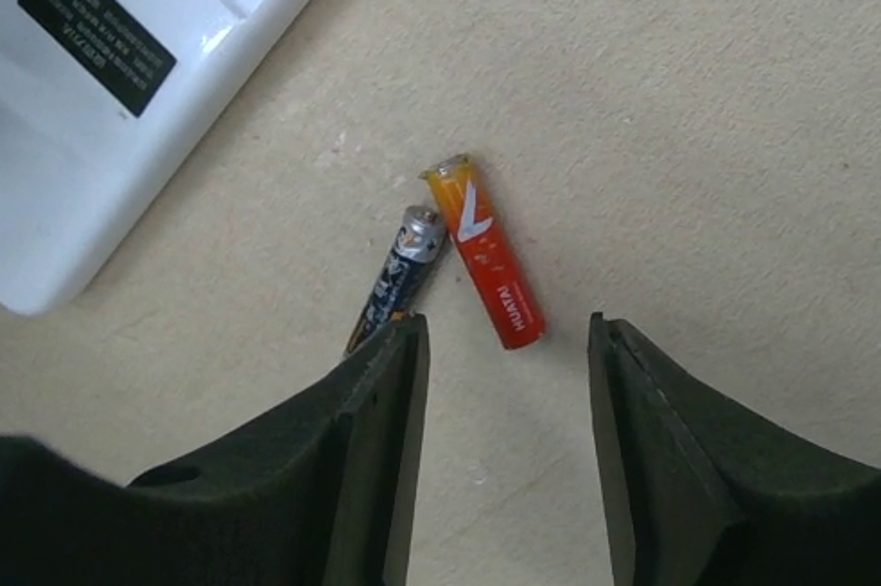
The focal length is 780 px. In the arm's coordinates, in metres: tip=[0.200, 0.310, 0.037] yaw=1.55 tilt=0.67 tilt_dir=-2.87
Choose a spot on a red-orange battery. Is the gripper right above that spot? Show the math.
Red-orange battery: at (454, 181)
Going straight down, the gripper lands at: (528, 294)
Error right in the image ≈ -0.014 m
Error up in the image ≈ 0.024 m
Image right, in the arm's axes = (cos(yaw), sin(yaw)) = (cos(1.55), sin(1.55)) = (0.021, 1.000)
Image up, in the arm's axes = (-sin(yaw), cos(yaw)) = (-1.000, 0.021)
Move = error right × image right + error up × image up = -0.014 × (0.021, 1.000) + 0.024 × (-1.000, 0.021) = (-0.024, -0.013) m
Target = tip + move = (0.200, 0.310) + (-0.024, -0.013) = (0.176, 0.297) m
Distance to move = √((-0.024)² + (-0.013)²) = 0.027 m
Lined up (within 0.02 m)? 0.027 ≥ 0.02, so no
